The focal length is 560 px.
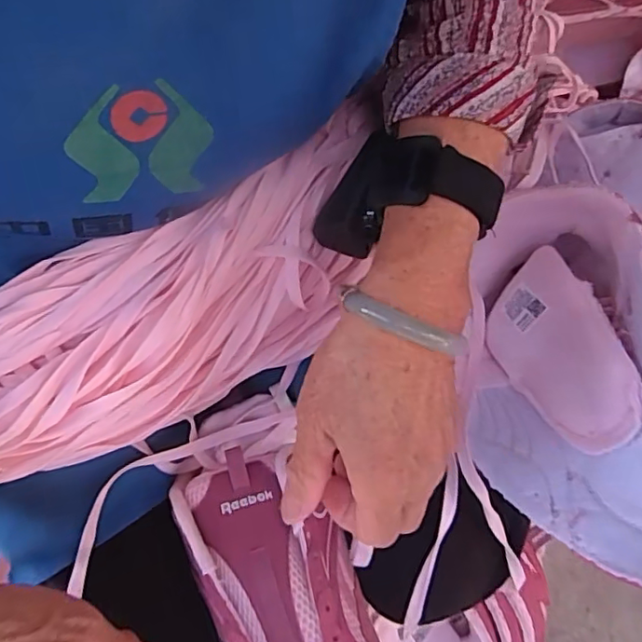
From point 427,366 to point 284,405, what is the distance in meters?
0.149

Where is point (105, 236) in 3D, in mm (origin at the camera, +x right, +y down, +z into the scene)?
(-116, -47, 293)

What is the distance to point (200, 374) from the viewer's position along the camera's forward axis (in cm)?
31.0

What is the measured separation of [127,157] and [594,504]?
288mm

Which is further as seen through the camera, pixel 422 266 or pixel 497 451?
pixel 497 451

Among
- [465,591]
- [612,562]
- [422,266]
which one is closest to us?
[422,266]

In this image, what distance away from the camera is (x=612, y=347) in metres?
0.306

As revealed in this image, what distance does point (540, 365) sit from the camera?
35.2cm

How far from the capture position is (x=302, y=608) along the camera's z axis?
31.2 centimetres

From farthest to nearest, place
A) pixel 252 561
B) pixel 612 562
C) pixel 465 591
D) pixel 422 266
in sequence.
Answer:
pixel 465 591 → pixel 252 561 → pixel 612 562 → pixel 422 266

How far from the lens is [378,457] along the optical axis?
250 millimetres

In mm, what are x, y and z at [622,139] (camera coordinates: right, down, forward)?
(194, -119, 356)

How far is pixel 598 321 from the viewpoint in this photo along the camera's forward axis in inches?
12.40

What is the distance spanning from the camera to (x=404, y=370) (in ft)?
0.809

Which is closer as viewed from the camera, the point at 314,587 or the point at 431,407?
the point at 431,407

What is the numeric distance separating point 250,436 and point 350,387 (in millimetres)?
137

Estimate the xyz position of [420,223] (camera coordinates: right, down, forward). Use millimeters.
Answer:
(44, -45, 247)

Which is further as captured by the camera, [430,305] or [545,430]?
[545,430]

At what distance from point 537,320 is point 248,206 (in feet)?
0.635

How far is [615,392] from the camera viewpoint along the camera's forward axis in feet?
0.999

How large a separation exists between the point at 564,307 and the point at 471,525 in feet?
0.460

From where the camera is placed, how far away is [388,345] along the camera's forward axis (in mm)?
245
